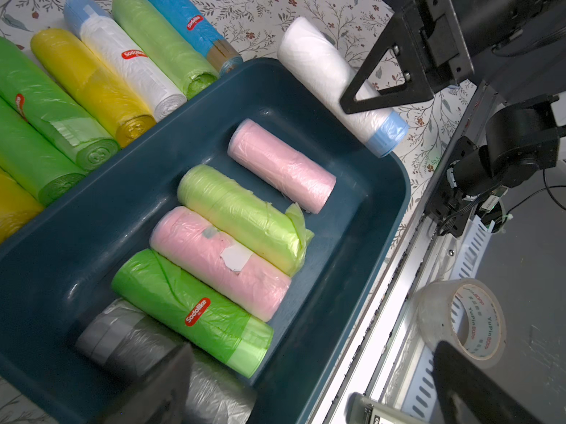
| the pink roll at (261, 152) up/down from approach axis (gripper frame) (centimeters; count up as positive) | 2.1 |
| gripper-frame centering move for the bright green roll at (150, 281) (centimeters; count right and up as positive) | -13.7, -5.3 |
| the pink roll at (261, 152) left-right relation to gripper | left |
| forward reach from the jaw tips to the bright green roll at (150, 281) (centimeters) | 10.1 |
